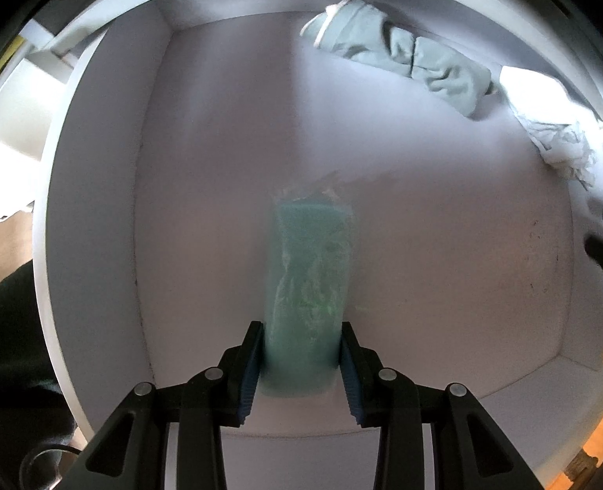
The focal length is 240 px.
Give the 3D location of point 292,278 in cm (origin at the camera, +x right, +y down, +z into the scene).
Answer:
(-0.4, 1.4, 10.1)

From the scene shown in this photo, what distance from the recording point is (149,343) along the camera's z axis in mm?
117

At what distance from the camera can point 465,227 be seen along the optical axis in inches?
4.98

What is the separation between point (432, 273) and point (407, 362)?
0.06 meters

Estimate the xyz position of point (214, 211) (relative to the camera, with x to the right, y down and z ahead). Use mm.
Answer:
(-45, -18, 119)

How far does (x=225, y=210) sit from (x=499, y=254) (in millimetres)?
181

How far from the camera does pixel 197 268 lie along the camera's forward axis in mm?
118

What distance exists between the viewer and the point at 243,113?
0.12 metres

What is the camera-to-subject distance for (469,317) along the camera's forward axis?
0.13 m

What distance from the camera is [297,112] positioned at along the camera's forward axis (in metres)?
0.12

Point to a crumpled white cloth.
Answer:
[559, 144]

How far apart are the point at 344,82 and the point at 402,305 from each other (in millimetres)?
137

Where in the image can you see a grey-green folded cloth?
(402,57)

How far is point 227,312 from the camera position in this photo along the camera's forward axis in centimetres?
11.9

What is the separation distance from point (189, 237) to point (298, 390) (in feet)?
0.32

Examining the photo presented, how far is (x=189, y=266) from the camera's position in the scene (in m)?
0.12
